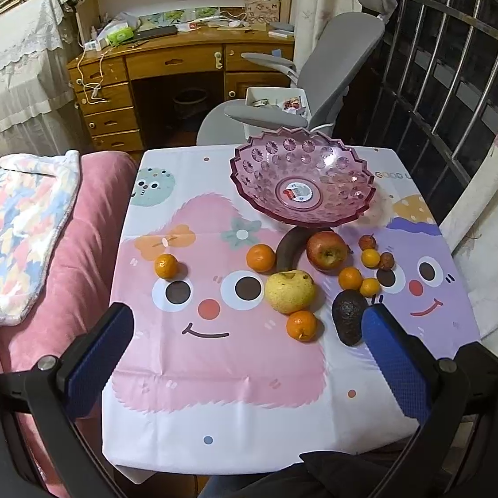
[request] With an aperture of 3.3 cm, is the gripper too narrow for the red apple?
Options: No | Yes
[reply] Yes
[request] Which direction must the small orange mandarin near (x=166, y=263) be moved, horizontally, to be centred in the photograph?
Options: left | right
[reply] right
[request] Down or up in the picture: which way must the small orange mandarin go to end up at the scalloped pink translucent plastic bowl near (x=299, y=177)?
Options: up | down
[reply] up
[request] Someone wants to drag the red apple to the small orange mandarin. Do they drag it right or left in the picture?
Options: left | right
[reply] left
[request] If the robot picked up the small orange mandarin, would it need to carry it left or right to reach the scalloped pink translucent plastic bowl near (x=299, y=177)?
Options: left | right
[reply] right
